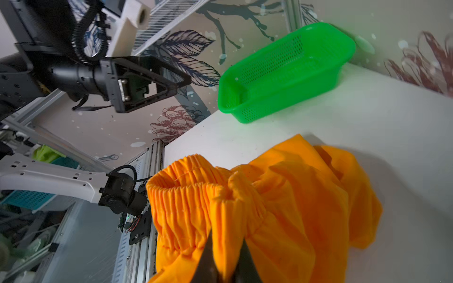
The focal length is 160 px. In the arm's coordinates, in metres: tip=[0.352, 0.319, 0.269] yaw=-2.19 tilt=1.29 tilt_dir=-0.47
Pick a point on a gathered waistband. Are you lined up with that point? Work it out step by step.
Gathered waistband: at (191, 193)
Where the gripper would land if lowered straight down: (295, 279)
Error right in the picture ≈ -0.018 m
Error up in the picture ≈ 0.019 m
Picture right, in the arm's axes = (cos(yaw), sin(yaw)) = (cos(-2.19), sin(-2.19)) = (-0.580, -0.814)
Picture up, in the arm's axes = (-sin(yaw), cos(yaw)) = (0.814, -0.580)
Move = error right × picture right + error up × picture up = -0.018 × (-0.580, -0.814) + 0.019 × (0.814, -0.580) = (0.026, 0.004) m
Target = tip + move = (0.352, 0.319) + (0.026, 0.004) = (0.378, 0.323) m
Distance to move = √(0.026² + 0.004²) = 0.026 m
Lined up (within 0.02 m)? 0.026 ≥ 0.02, so no
